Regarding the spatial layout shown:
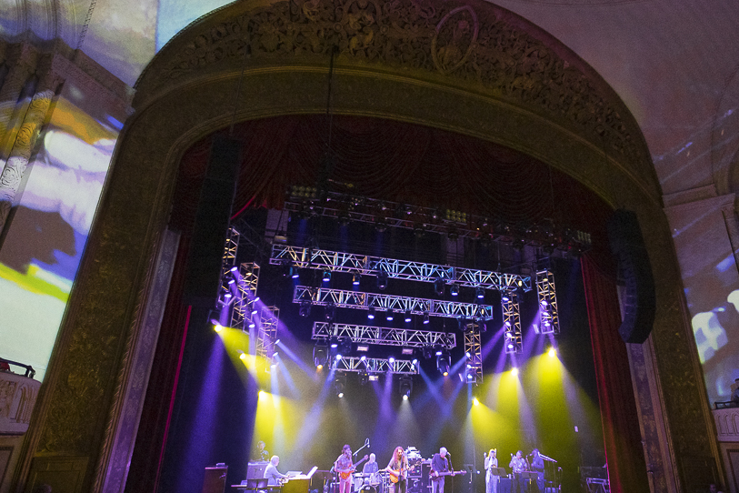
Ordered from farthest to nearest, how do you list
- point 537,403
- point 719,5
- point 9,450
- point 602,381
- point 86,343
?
point 537,403
point 602,381
point 719,5
point 86,343
point 9,450

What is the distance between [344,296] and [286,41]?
712cm

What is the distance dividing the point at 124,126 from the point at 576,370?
478 inches

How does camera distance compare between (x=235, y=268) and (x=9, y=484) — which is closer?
(x=9, y=484)

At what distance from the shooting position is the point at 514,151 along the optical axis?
9756 mm

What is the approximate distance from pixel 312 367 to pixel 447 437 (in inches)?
203

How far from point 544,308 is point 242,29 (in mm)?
9672

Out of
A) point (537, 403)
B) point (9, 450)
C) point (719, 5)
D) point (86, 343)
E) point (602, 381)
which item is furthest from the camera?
point (537, 403)

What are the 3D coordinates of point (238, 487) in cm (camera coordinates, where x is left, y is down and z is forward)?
(268, 504, 1069)

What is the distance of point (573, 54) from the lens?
889cm

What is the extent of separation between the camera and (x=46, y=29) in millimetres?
6508

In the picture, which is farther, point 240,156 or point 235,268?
point 235,268

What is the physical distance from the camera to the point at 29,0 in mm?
6371

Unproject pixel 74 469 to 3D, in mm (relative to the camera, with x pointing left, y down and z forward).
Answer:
(3336, 2544, 6027)

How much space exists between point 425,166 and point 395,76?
182cm

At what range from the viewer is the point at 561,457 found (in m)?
13.4

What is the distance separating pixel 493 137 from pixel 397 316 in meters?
7.32

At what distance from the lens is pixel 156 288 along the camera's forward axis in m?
7.50

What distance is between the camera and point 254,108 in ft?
28.0

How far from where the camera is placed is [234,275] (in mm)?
11552

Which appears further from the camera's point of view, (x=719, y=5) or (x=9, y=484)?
(x=719, y=5)

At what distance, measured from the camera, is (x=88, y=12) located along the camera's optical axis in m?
6.78

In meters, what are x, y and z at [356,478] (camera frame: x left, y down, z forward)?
(0.25, 5.67, 12.19)
